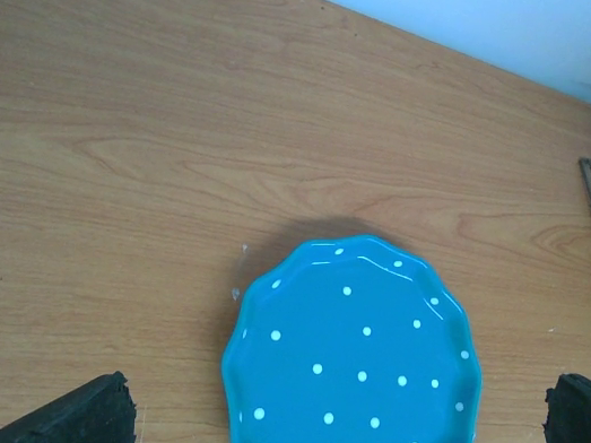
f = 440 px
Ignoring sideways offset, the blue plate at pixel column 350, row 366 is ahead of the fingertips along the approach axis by 7.0 in.
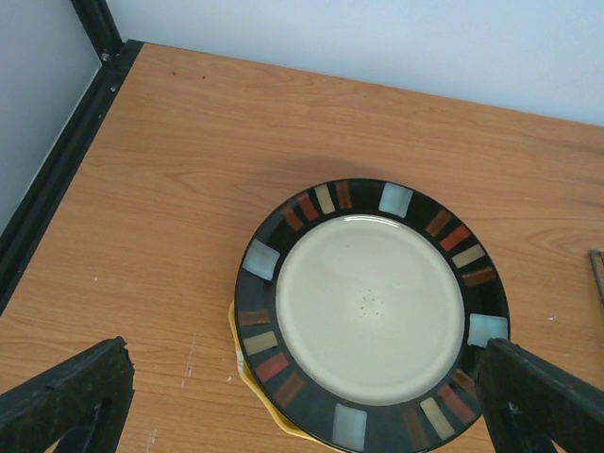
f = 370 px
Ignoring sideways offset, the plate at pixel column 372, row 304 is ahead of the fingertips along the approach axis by 7.3 in.
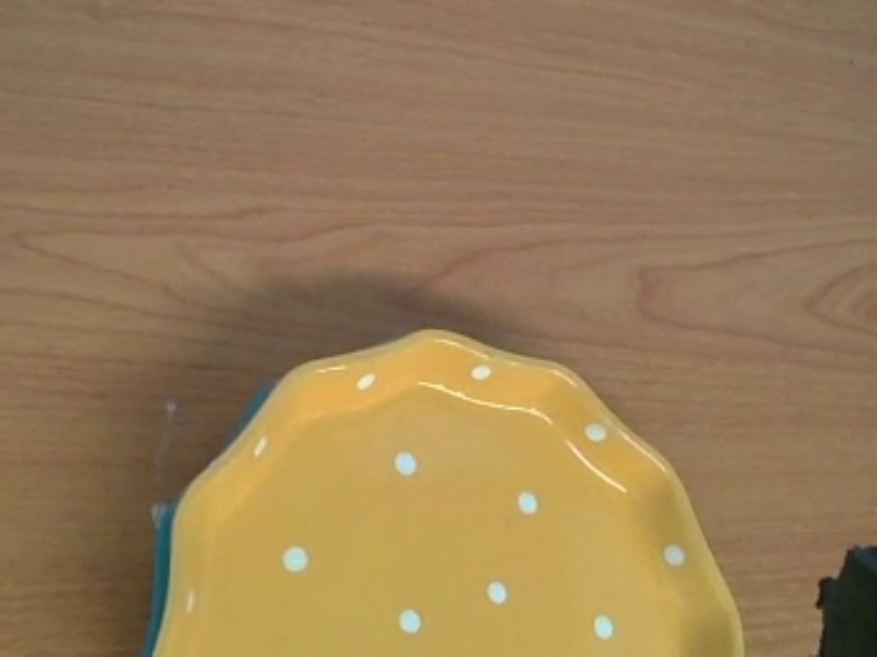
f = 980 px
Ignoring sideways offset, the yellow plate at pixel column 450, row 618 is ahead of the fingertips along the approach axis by 5.9 in.
